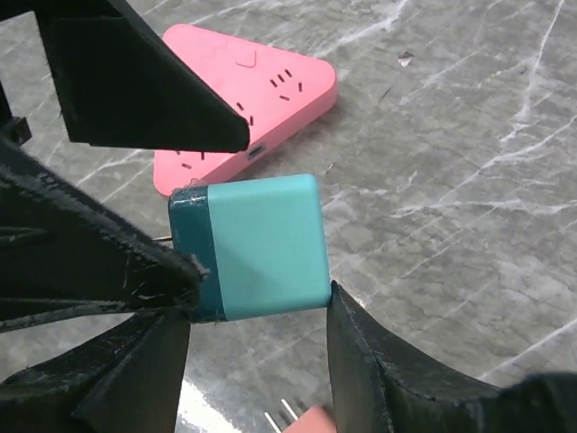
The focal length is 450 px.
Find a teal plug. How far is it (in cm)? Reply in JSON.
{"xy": [253, 232], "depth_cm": 12.9}
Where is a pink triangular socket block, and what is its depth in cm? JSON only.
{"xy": [280, 89], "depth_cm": 31.6}
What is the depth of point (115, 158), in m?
0.371
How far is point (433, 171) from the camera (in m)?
0.305
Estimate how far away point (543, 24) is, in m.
0.324
